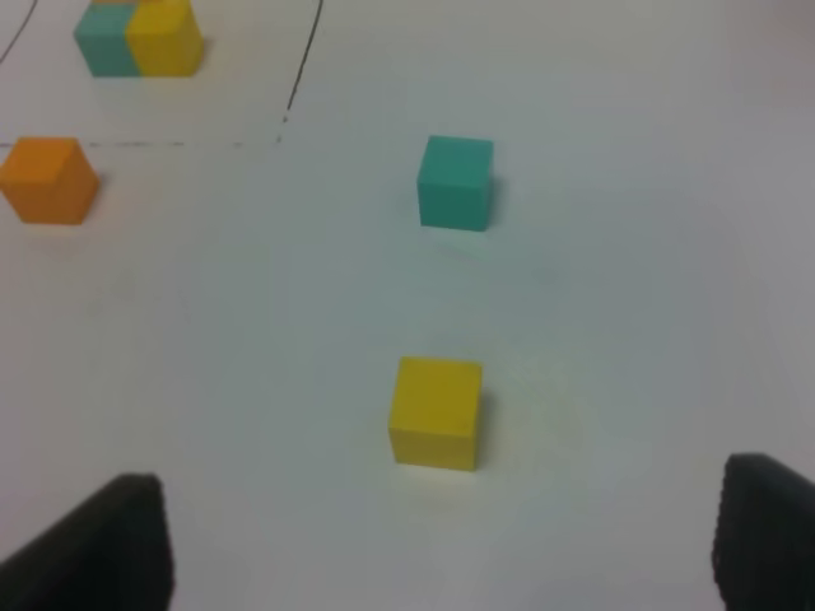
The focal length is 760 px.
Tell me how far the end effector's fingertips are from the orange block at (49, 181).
38.8 cm.
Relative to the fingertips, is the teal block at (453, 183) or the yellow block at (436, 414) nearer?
The yellow block.
